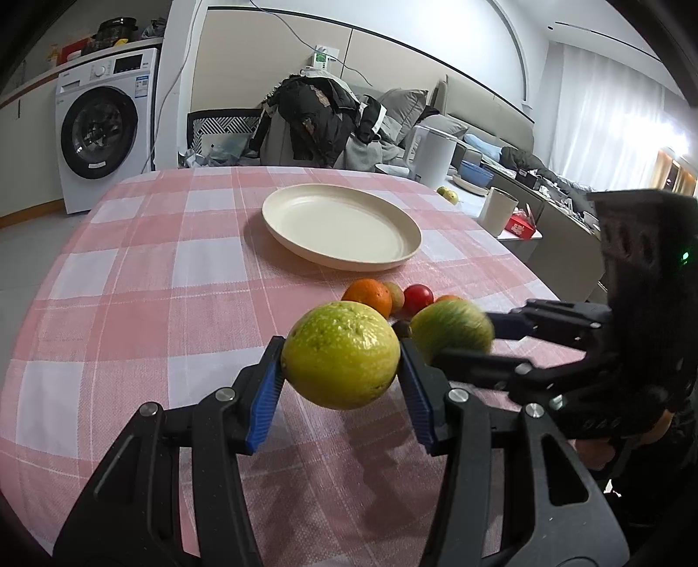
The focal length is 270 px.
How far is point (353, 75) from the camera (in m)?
1.597
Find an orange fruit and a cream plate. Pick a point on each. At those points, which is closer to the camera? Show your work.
Orange fruit: at (369, 292), depth ≈ 20.5 cm
Cream plate: at (335, 227), depth ≈ 33.9 cm
Comparison: 20.5 < 33.9
Closer: orange fruit
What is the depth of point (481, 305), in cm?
28.1
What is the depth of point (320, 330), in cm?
10.1
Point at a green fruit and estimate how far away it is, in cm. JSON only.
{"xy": [340, 355], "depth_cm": 9.4}
